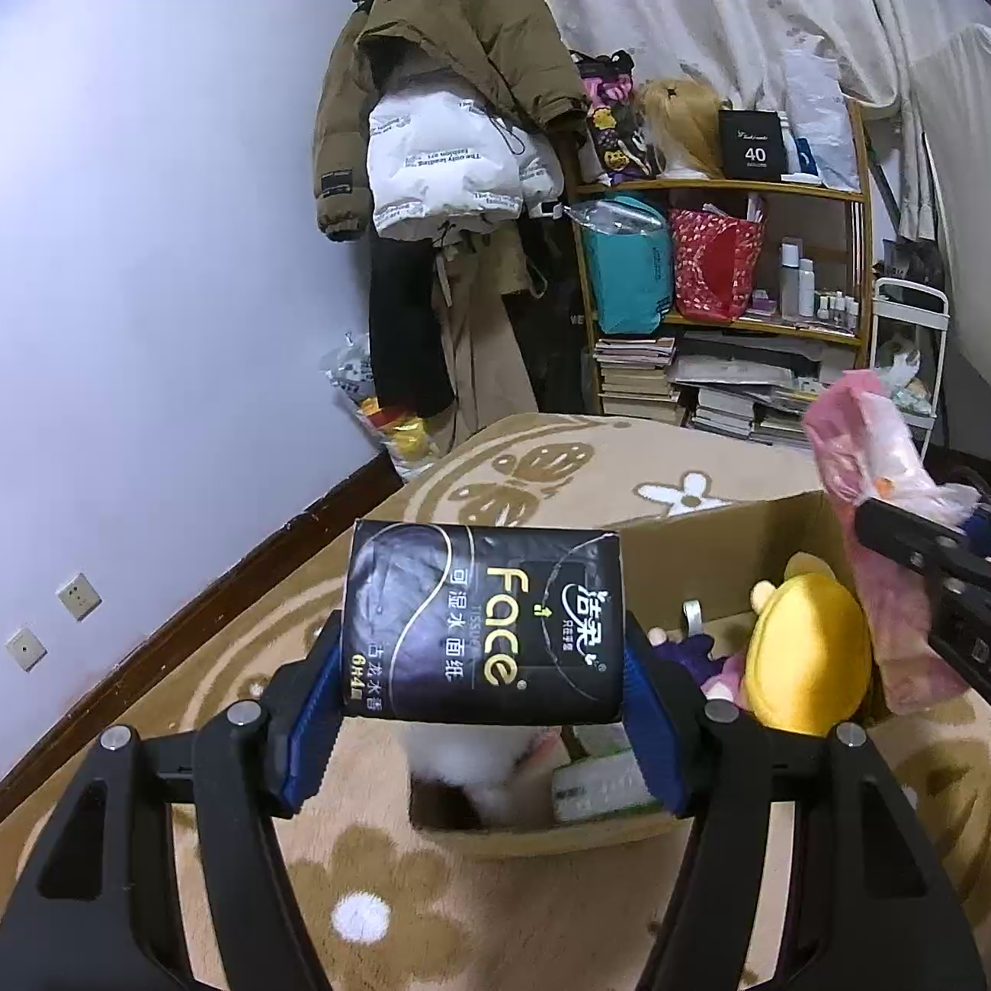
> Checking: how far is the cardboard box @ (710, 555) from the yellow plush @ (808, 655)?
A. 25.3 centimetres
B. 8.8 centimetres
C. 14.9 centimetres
B
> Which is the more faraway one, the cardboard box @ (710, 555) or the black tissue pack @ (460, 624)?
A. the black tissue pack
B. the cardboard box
B
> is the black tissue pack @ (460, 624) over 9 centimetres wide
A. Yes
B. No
B
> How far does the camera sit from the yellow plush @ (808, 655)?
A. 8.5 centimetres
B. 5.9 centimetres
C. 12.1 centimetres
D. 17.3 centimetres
D
